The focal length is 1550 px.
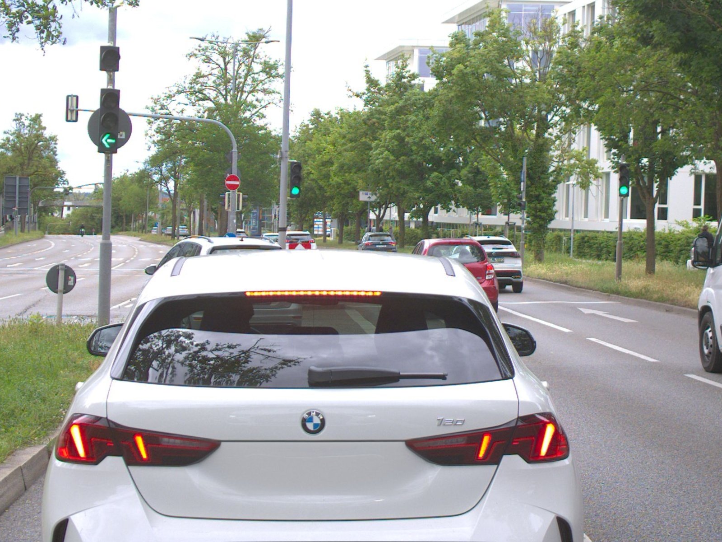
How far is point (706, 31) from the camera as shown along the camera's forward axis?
31.2m

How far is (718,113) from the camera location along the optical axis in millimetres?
35804

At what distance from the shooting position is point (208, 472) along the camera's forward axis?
4.66m

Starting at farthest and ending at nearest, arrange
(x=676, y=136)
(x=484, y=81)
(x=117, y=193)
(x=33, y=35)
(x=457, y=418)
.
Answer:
(x=484, y=81), (x=676, y=136), (x=117, y=193), (x=33, y=35), (x=457, y=418)

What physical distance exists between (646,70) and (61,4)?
26.6 meters

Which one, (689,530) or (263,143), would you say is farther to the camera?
(263,143)

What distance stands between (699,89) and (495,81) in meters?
27.7

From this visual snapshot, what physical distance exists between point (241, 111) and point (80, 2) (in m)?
49.2

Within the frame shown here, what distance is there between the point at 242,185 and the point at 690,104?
22.3m

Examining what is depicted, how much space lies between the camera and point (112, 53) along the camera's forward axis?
20275 mm

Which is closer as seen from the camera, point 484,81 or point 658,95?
point 658,95

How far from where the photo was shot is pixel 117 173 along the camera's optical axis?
814 inches

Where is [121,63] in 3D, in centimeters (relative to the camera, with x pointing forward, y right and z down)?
(2048, -318, -274)

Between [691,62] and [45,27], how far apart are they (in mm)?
22375

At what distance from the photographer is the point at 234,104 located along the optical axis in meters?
64.4

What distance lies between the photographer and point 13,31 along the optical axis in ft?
43.3

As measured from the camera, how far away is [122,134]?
67.1 feet

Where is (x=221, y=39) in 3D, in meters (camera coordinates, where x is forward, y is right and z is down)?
(71.39, -6.45, -10.63)

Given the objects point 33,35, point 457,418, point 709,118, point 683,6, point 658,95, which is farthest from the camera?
point 658,95

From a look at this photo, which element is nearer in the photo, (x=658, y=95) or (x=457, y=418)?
(x=457, y=418)

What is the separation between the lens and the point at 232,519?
4636 mm

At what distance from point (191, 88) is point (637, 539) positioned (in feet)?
231

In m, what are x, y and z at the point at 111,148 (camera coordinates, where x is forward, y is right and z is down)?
(20.59, -3.32, -1.62)
